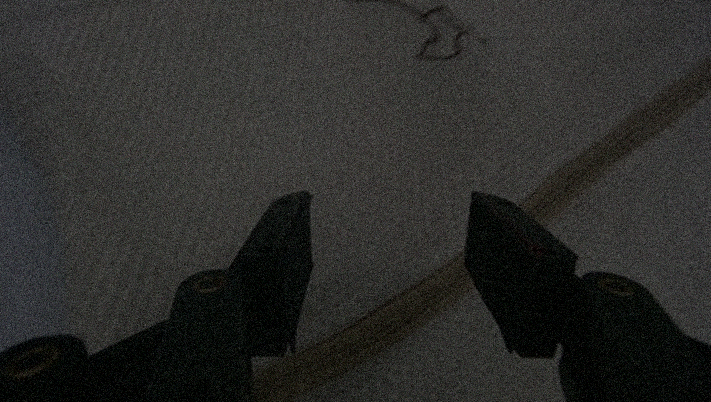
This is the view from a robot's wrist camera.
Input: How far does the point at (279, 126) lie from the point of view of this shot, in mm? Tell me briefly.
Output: Roughly 192 mm from the viewpoint.
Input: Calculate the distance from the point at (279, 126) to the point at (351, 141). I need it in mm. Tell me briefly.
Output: Approximately 39 mm.
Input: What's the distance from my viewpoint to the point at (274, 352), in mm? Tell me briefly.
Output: 77 mm from the camera.
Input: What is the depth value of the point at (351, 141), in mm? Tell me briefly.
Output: Depth: 193 mm.
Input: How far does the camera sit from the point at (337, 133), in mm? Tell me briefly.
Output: Close to 195 mm.
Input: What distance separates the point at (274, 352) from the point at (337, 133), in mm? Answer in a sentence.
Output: That's roughly 137 mm.
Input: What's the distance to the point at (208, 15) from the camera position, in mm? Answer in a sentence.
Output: That's 211 mm.
